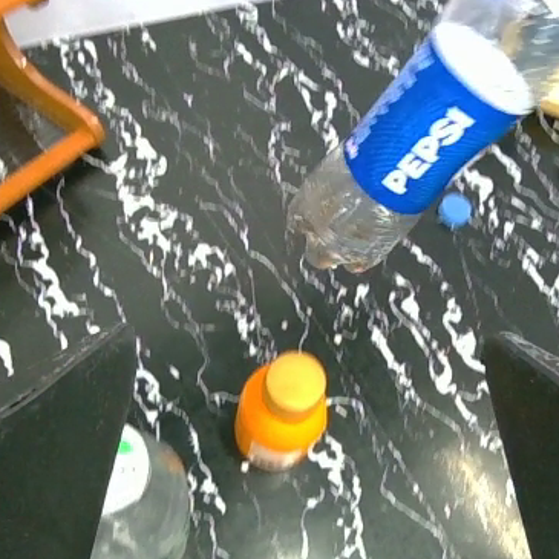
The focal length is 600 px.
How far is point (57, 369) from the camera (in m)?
0.109
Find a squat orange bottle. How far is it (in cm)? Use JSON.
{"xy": [281, 420], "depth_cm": 38.7}
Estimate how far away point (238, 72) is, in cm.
68.2
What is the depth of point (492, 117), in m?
0.260
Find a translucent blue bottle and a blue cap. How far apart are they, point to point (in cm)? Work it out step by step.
Translucent blue bottle: pixel (526, 6), depth: about 22.8 cm
Blue cap: pixel (454, 209), depth: about 62.3 cm
Difference across the image: about 7.2 cm
Depth difference = 62.3 - 22.8 = 39.5 cm
Straight-line distance = sqrt(difference across the image^2 + depth difference^2) = sqrt(7.2^2 + 39.5^2) = 40.2 cm
